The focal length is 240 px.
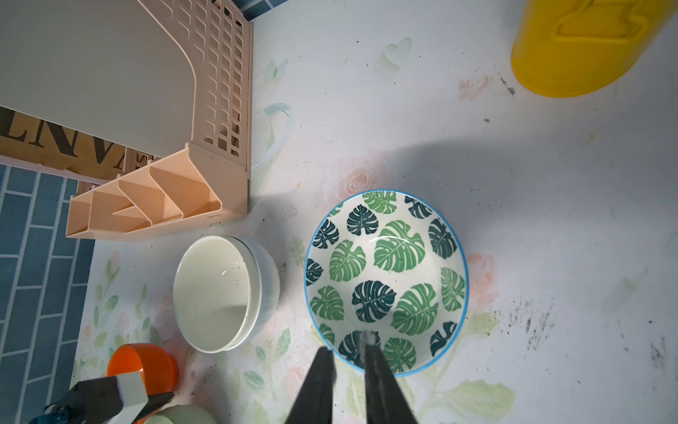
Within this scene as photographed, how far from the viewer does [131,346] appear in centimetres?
33.9

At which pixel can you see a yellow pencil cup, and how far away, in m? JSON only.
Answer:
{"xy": [587, 48], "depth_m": 0.169}

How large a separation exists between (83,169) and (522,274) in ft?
1.894

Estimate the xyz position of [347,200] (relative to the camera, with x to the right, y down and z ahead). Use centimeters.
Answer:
(0.4, -1.5, 19.7)

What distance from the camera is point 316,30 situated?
1.180ft

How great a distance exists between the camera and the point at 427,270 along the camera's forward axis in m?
0.204

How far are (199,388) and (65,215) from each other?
23.21 inches

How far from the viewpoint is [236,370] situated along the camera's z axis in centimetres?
32.7

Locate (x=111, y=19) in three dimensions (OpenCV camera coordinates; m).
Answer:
(-0.253, -0.203, 0.260)

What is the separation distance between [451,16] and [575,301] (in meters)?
0.297

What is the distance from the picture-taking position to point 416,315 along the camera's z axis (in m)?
0.199

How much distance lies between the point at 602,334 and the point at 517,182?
126mm

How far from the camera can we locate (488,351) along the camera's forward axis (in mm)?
211

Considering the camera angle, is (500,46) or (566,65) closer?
(566,65)

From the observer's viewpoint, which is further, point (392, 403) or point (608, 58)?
point (608, 58)

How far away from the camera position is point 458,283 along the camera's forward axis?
0.163 meters

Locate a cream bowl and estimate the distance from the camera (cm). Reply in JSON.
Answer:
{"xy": [212, 293], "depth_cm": 29.7}

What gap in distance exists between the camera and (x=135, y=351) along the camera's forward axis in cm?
33.4

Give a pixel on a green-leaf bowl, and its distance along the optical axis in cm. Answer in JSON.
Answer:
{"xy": [384, 275], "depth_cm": 22.3}

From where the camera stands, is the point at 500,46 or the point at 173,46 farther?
the point at 173,46
